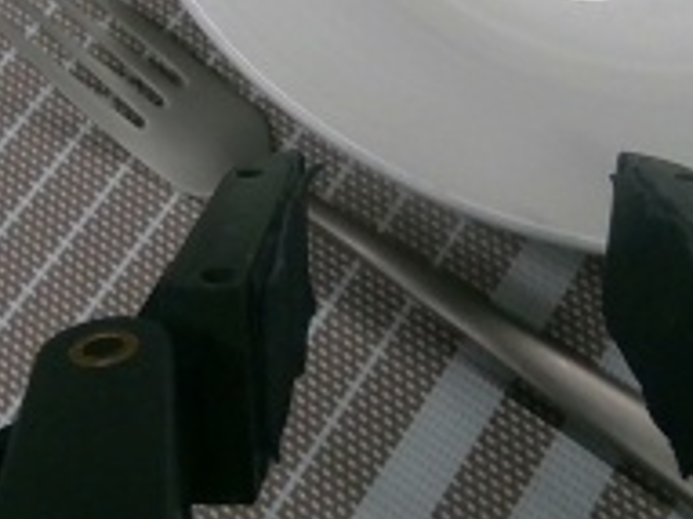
The fork at (175, 117) is how far from the camera?
[a] 32 cm
[b] 16 cm
b

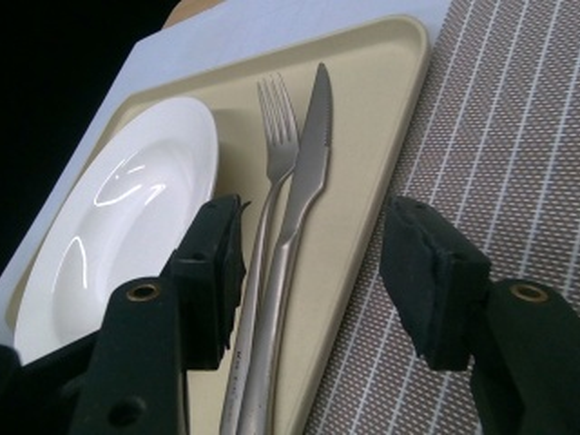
The fork at (276, 136) is how far from the camera?
[a] 24 cm
[b] 47 cm
a

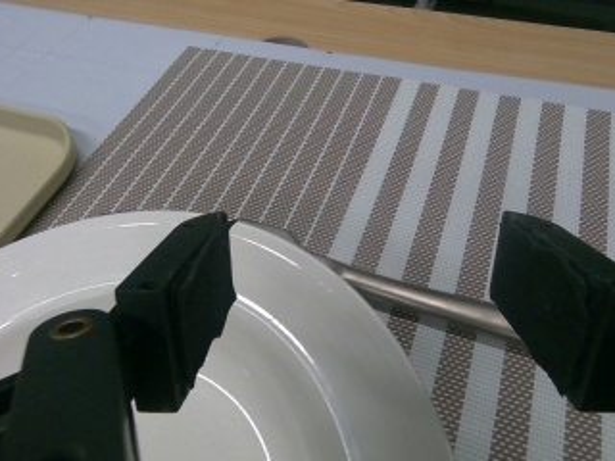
Pixel (147, 43) is how far from the camera?
[a] 30 cm
[b] 60 cm
[c] 120 cm
a

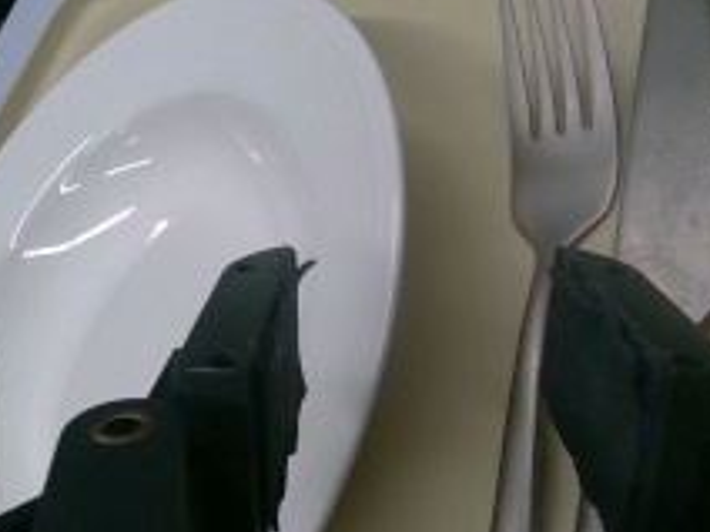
The fork at (547, 225) is how far from the camera?
[a] 28 cm
[b] 55 cm
[c] 15 cm
[d] 105 cm
c

